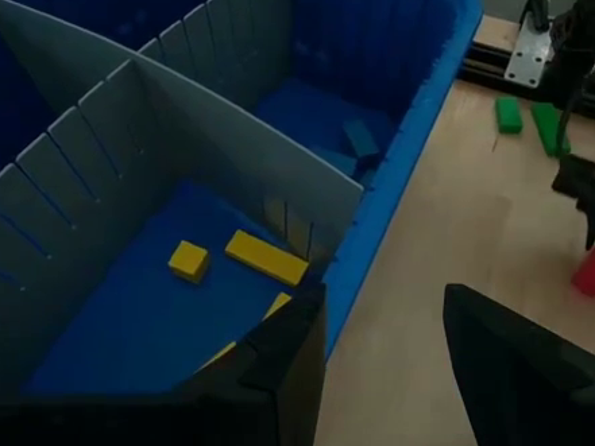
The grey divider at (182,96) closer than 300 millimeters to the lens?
nope

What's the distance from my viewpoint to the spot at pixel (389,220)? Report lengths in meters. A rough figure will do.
0.30 meters

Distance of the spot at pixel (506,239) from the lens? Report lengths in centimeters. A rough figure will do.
50 centimeters

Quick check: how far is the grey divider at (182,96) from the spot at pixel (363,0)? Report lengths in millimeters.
248 millimeters

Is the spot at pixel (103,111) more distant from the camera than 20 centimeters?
yep

